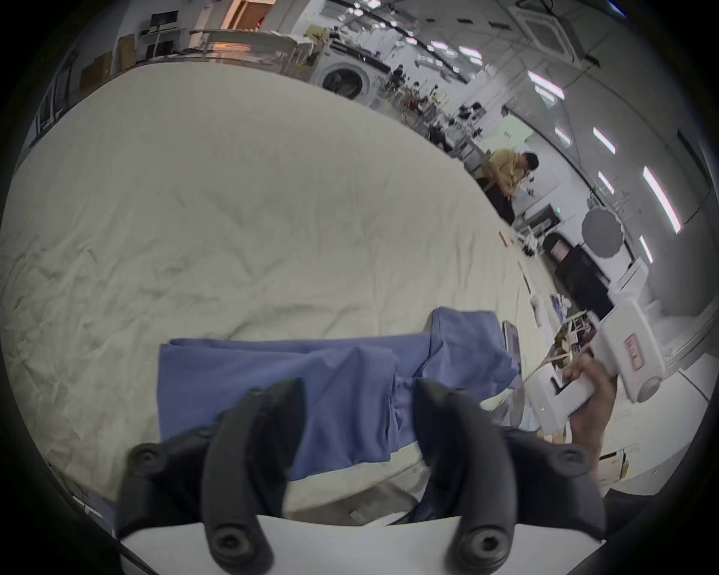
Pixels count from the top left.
Query: Which sits in front relative to the camera, the spot at pixel x=467, y=228 or the spot at pixel x=281, y=143?
Result: the spot at pixel x=281, y=143
Query: For this photo, is the spot at pixel x=326, y=416 or the spot at pixel x=381, y=373 closer to the camera?
Result: the spot at pixel x=326, y=416
Query: which is deeper the spot at pixel x=292, y=296 or the spot at pixel x=312, y=373
Result: the spot at pixel x=292, y=296
Query: Checking: how far is the spot at pixel x=296, y=318 from my camera right now? A rough figure will do. Don't use digits.
Result: nineteen centimetres
Query: How far does the spot at pixel x=381, y=373 sit from the spot at pixel x=296, y=318? A rough figure will do. Don't use digits.
Result: ten centimetres
